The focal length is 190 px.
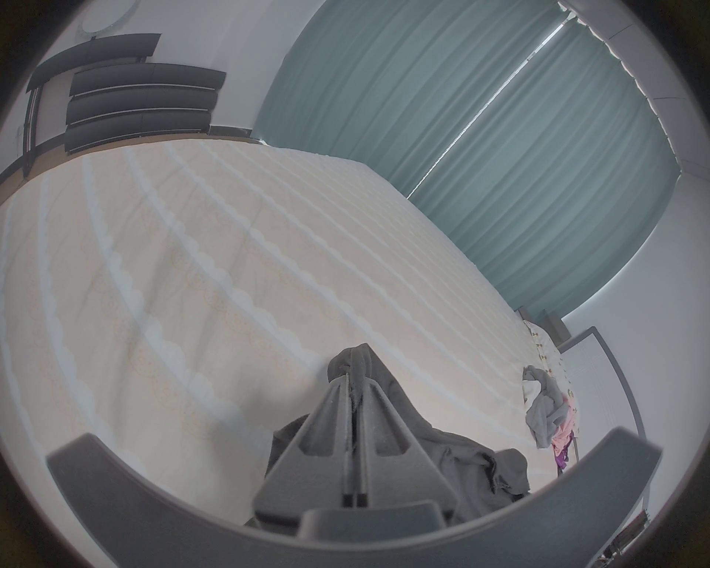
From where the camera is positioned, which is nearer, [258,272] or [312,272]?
[258,272]

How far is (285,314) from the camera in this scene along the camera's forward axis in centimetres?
17.7

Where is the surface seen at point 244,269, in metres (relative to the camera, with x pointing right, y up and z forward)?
(-0.113, 0.015, 0.181)

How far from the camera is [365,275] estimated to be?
293mm

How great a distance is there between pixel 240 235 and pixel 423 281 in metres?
0.357

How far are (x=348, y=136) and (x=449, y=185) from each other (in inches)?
32.48

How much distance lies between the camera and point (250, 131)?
1.428m

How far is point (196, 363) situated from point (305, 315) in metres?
0.108

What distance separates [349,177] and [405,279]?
47.8cm

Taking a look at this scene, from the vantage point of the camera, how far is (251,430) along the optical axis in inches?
4.03

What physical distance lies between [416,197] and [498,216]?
0.594m

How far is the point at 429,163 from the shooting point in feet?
3.642

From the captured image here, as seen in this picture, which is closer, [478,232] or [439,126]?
[439,126]

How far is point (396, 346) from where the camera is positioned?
234 mm

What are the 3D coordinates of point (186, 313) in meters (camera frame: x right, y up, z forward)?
(-0.135, -0.024, 0.122)

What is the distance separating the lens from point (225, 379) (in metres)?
0.114

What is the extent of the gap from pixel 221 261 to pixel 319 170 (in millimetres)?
466

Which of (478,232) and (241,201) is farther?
(478,232)

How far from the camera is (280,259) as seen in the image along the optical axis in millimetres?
217

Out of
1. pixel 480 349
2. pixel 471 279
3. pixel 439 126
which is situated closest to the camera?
pixel 480 349

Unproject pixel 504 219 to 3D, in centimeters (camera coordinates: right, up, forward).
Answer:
(103.2, 43.8, 106.8)

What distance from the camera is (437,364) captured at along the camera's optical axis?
0.843 feet

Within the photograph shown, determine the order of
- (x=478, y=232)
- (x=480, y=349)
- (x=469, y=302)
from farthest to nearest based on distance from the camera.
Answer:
(x=478, y=232), (x=469, y=302), (x=480, y=349)
